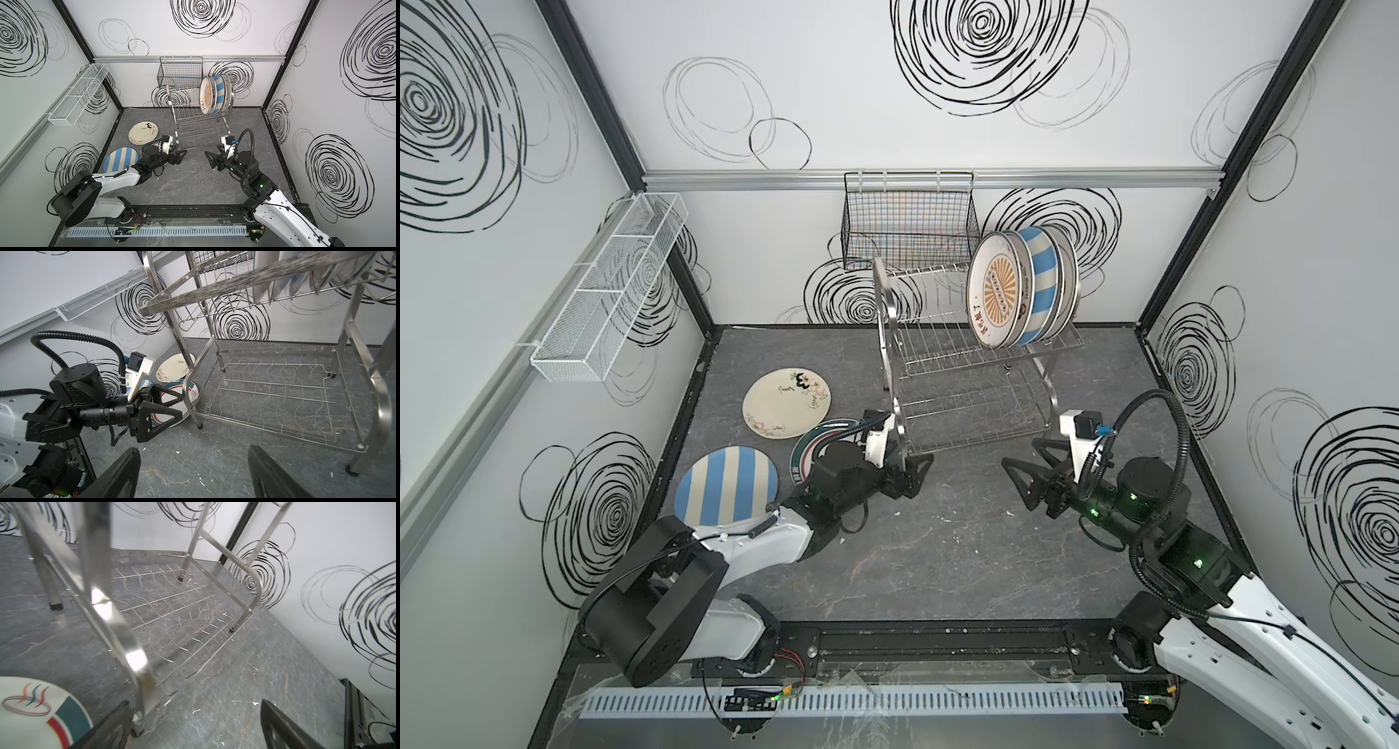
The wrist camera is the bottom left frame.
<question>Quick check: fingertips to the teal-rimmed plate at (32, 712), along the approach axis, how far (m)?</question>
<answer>0.032 m from the fingertips.</answer>
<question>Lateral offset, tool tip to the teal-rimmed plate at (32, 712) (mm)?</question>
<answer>Looks like 169 mm left.</answer>
